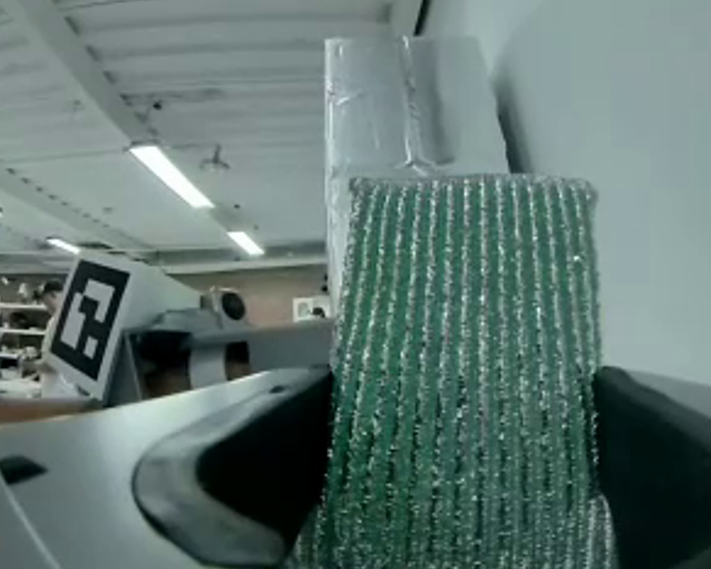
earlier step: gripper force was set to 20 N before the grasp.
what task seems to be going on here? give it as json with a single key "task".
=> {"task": "holding a green and silver striped sponge with the gripper"}
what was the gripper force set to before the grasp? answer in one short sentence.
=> the gripper force was set to 20 N.
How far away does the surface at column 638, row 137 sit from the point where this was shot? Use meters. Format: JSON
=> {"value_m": 0.38}
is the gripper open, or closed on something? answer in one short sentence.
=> it's closed around the thing between its fingers.
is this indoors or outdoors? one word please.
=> indoors
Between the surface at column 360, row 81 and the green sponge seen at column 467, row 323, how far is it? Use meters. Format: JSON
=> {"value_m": 0.73}
